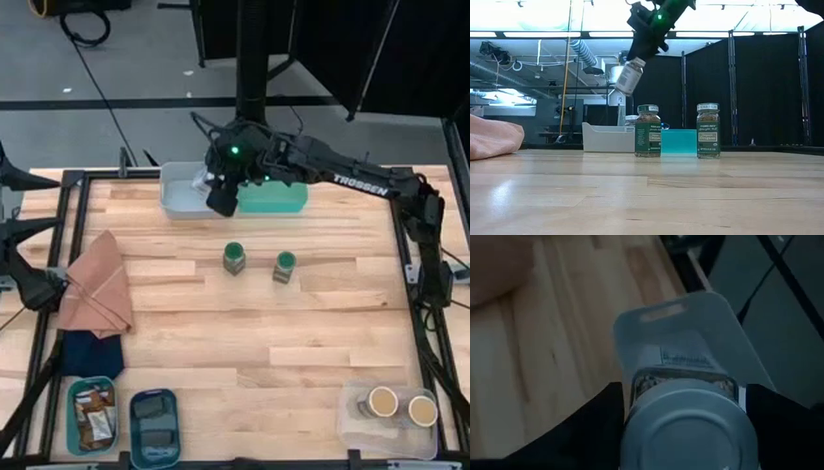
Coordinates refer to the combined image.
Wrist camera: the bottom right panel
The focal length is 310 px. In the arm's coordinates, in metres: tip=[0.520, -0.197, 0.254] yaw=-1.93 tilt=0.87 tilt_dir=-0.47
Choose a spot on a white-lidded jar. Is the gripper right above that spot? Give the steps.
White-lidded jar: at (686, 441)
Spot straight below the gripper: (691, 396)
Error right in the image ≈ -0.005 m
Error up in the image ≈ -0.018 m
Image right, in the arm's axes = (cos(yaw), sin(yaw)) = (cos(-1.93), sin(-1.93)) = (-0.352, -0.936)
Image up, in the arm's axes = (-sin(yaw), cos(yaw)) = (0.936, -0.352)
Move = error right × image right + error up × image up = -0.005 × (-0.352, -0.936) + (-0.018) × (0.936, -0.352) = (-0.015, 0.011) m
New position = tip + move = (0.520, -0.197) + (-0.015, 0.011) = (0.505, -0.186) m
Length of the move = √((-0.015)² + 0.011²) = 0.019 m
Lined up (within 0.02 m)? 0.019 < 0.02, so yes
